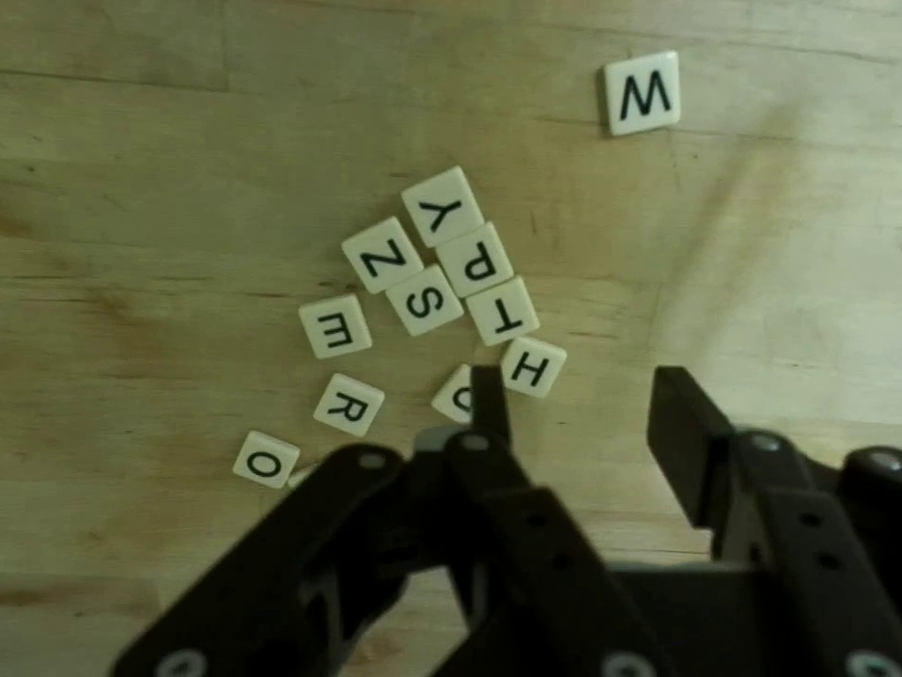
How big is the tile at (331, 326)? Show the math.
Actual size ~ 1.9 cm
Opposite edges: (306, 334), (364, 318)
Size in the image = sqrt((364 - 306)**2 + (334 - 318)**2) = 60 px
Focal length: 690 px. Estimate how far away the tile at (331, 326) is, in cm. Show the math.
Depth = focal length * actual size / size in the image = 690 * 1.9 / 60 = 21.9 cm
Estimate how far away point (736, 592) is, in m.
0.091
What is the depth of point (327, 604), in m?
0.097
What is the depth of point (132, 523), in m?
0.258
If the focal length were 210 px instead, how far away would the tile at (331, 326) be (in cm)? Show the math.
Depth = focal length * actual size / size in the image = 210 * 1.9 / 60 = 6.7 cm
